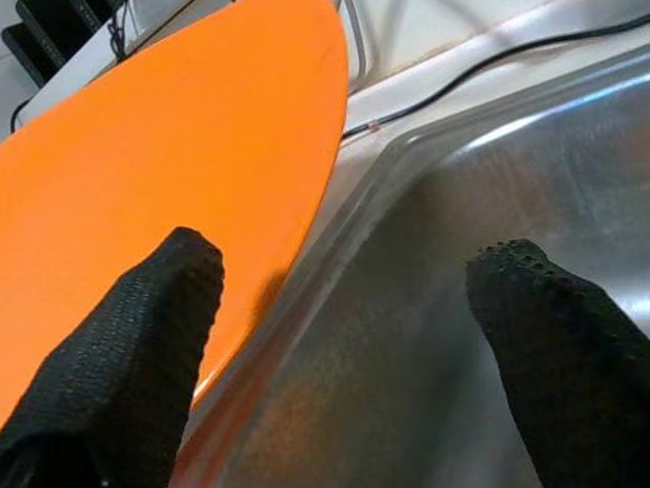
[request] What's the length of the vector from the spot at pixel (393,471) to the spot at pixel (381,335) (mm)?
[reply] 76
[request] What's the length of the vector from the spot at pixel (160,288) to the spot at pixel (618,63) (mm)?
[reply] 335
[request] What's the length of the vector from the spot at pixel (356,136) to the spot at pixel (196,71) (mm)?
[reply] 306
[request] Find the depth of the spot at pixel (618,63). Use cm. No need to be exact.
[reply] 31
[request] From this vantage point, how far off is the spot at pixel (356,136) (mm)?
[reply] 502
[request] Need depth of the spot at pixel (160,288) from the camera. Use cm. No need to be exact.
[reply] 7
